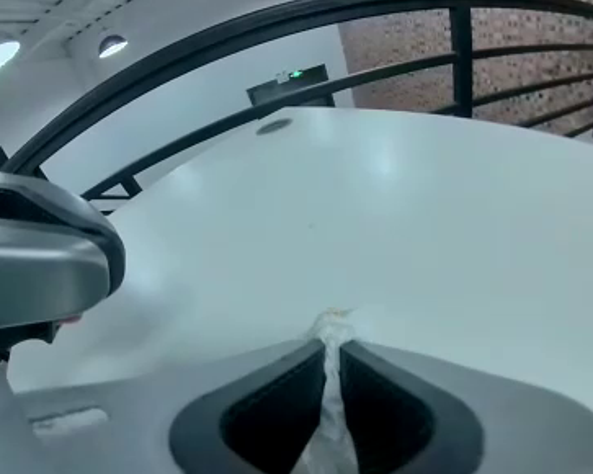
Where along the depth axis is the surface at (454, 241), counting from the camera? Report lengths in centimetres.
13.6

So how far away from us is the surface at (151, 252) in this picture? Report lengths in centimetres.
25.4

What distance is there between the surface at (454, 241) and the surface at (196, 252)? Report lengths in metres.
0.209

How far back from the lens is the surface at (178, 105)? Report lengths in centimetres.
458.3

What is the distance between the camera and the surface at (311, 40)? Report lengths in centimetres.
437.8

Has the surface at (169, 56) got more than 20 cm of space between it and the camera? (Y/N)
Y.

